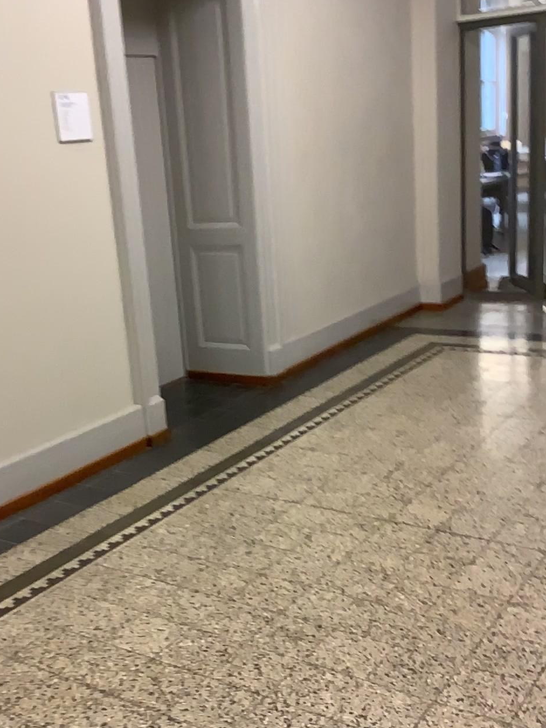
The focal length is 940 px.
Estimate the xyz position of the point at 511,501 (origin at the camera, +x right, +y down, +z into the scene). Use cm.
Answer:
(95, 55, 379)

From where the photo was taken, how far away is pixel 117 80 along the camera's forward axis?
4403mm

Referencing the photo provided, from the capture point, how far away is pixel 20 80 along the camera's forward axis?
3.89 m

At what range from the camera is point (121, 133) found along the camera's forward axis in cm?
442

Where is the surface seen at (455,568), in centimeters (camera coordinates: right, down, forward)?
(63, 70, 327)

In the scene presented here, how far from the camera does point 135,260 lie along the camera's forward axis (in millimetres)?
4595

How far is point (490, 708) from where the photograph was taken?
97.1 inches

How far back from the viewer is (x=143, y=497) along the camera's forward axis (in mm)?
4018

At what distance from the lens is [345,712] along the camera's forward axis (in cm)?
248

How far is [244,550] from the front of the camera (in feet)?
11.4

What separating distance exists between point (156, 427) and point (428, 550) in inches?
72.7

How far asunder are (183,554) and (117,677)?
0.82 metres

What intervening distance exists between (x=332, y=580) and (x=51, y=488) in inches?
60.6

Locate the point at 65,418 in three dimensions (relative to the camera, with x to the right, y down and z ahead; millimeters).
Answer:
(-963, 253, 4283)

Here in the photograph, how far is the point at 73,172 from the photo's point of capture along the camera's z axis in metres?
4.21
